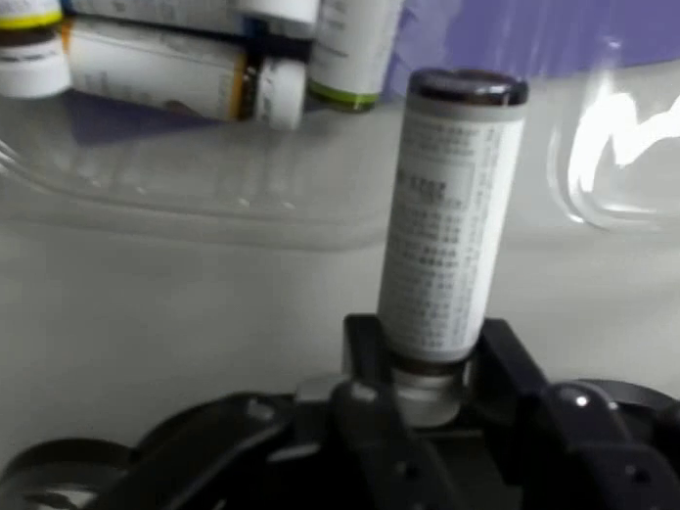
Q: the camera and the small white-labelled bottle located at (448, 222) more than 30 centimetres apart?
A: No
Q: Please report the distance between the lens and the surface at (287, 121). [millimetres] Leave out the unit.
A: 230
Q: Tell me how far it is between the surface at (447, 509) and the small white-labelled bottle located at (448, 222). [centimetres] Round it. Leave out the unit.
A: 7
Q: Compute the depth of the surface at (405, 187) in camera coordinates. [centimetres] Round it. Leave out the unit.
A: 15
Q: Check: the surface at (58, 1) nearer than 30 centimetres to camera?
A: Yes
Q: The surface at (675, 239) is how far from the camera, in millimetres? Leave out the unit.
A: 276
